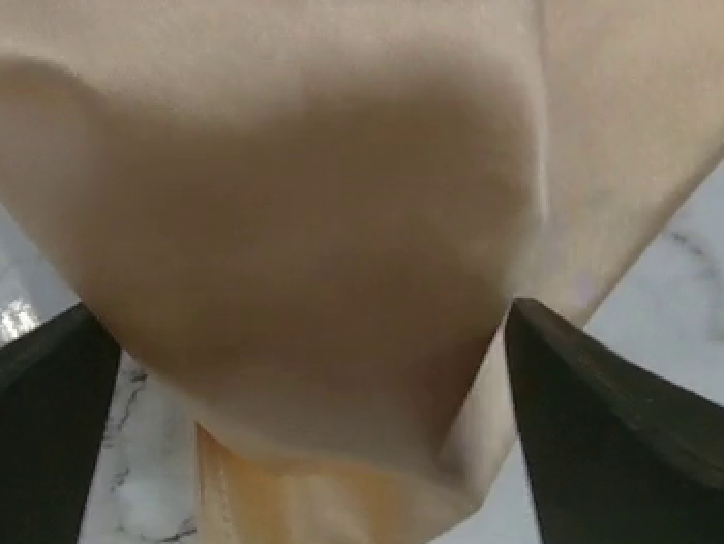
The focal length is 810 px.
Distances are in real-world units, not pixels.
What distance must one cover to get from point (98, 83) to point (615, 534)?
0.292ft

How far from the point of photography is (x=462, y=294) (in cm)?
14.1

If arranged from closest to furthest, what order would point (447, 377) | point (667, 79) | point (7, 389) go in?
1. point (7, 389)
2. point (447, 377)
3. point (667, 79)

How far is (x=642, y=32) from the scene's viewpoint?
0.181 meters

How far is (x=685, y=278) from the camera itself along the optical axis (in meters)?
0.207

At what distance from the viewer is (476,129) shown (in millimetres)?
128

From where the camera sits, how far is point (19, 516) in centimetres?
10.7

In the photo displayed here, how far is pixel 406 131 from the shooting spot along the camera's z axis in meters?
0.125

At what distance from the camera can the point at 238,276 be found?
0.131m

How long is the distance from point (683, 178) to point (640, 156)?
14 mm

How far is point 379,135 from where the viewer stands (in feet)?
0.407

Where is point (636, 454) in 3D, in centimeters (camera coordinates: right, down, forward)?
(2.9, 1.9, 8.7)

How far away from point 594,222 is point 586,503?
0.336ft

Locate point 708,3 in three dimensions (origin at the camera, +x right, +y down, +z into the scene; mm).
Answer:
(79, -61, 182)

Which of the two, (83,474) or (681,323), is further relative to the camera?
(681,323)

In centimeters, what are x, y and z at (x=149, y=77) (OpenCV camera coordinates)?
(-3.0, -2.8, 11.3)

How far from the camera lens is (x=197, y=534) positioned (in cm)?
20.4

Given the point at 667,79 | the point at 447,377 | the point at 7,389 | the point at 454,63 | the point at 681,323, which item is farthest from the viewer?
the point at 681,323

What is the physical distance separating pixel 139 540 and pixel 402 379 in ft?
0.307

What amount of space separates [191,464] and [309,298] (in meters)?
0.080

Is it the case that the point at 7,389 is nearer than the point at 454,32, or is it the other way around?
the point at 7,389

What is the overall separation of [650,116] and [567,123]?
21 mm

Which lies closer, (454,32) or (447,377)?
(454,32)
